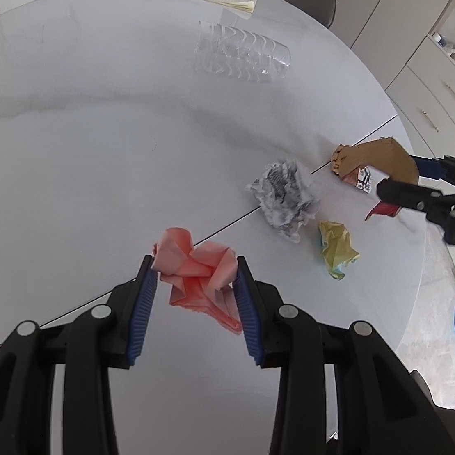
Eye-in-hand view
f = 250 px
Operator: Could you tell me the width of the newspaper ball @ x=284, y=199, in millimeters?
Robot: approximately 57 millimeters
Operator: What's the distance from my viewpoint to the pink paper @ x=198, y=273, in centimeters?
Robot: approximately 11.4 centimeters
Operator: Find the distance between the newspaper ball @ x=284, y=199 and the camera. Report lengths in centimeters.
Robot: approximately 19.3 centimeters
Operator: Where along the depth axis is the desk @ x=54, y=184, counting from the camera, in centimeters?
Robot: approximately 20.6 centimeters
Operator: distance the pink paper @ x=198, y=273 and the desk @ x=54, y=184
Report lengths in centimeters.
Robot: approximately 16.5 centimeters
